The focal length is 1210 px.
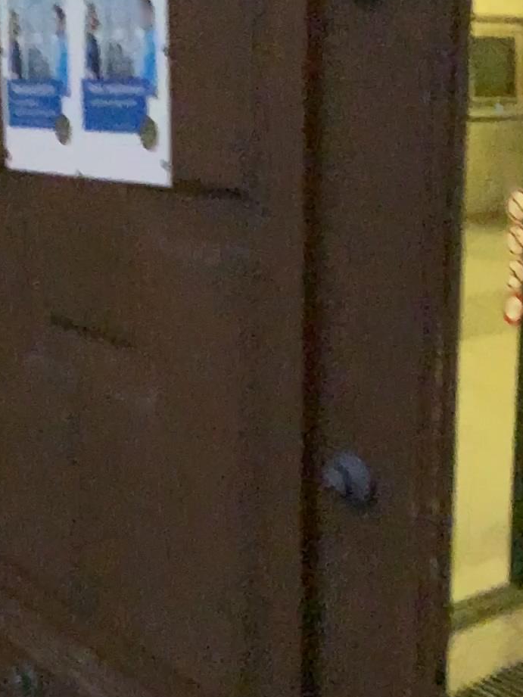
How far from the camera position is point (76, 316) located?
66.9 inches

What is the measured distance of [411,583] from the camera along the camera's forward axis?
3.95 ft

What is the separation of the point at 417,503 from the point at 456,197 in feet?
0.98

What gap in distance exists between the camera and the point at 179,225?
148 cm

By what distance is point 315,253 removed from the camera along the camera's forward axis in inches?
50.1

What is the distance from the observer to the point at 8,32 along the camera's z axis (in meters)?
1.73

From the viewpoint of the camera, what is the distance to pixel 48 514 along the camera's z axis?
1837 millimetres

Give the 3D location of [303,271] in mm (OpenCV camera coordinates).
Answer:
(45, -83, 1286)

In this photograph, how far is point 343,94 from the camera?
3.99 feet

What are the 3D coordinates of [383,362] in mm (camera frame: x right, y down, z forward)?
(121, 13, 1210)

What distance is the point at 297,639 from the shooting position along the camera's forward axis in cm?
140

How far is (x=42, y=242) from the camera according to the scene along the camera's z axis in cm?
174

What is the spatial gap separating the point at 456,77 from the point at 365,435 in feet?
1.24

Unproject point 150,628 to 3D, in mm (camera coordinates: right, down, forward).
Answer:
(-152, 383, 1656)
